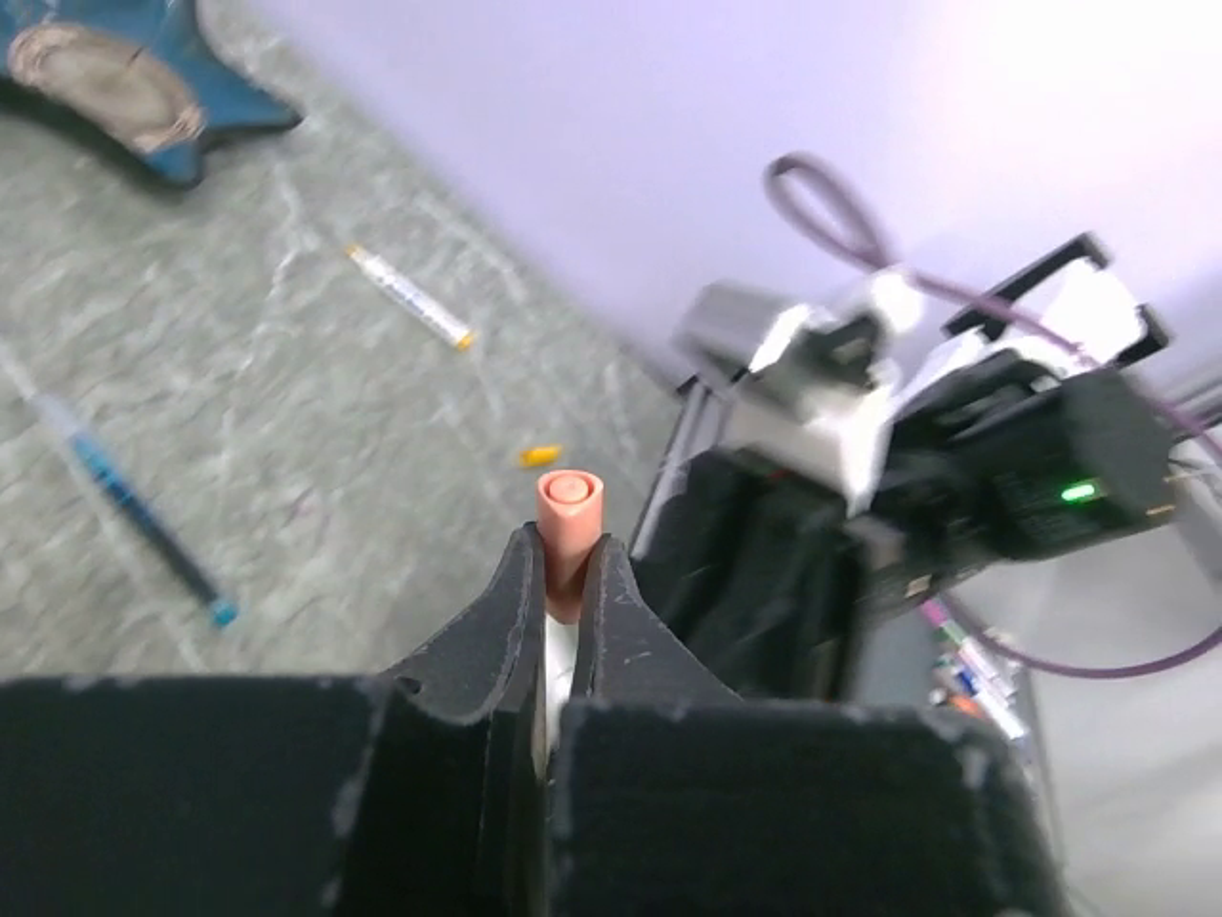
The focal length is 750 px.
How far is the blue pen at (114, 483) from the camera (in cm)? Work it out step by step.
True size ≈ 14.7 cm
Opposite edges: (39, 394), (231, 622)
Size in the image = sqrt((231 - 39)^2 + (622 - 394)^2) = 298 px
Distance from the camera = focal length * true size / size in the image = 750 * 14.7 / 298 = 37.0 cm
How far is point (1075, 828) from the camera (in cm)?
112.9
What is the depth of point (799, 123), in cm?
61.7
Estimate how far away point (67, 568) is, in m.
0.33
